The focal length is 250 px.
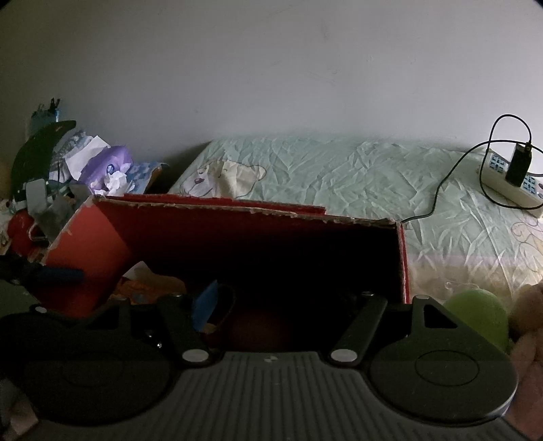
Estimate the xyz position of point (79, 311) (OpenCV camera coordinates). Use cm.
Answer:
(-21.1, 10.2, 20.0)

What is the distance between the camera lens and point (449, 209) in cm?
31.3

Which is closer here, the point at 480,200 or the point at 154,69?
the point at 480,200

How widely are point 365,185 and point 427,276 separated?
0.597 feet

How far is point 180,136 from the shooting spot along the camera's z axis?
578mm

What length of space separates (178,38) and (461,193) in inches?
24.43

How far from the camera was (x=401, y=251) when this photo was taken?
0.13 meters

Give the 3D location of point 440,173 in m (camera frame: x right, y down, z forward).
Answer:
(0.308, -0.083, 0.375)

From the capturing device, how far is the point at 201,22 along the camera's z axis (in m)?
0.37

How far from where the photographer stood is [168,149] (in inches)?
24.16

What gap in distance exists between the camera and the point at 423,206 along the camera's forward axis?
32.7 cm

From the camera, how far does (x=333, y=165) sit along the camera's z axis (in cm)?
42.8

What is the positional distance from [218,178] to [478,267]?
43.3 centimetres

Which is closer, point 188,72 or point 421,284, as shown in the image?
point 421,284

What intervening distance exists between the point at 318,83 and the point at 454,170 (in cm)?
31.3

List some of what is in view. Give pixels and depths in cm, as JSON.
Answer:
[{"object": "bed", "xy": [339, 176], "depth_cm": 40.2}, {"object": "plain white wall", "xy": [272, 68], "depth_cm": 42.3}]

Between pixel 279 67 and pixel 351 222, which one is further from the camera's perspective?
pixel 279 67

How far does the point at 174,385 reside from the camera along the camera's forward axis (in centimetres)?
4.3
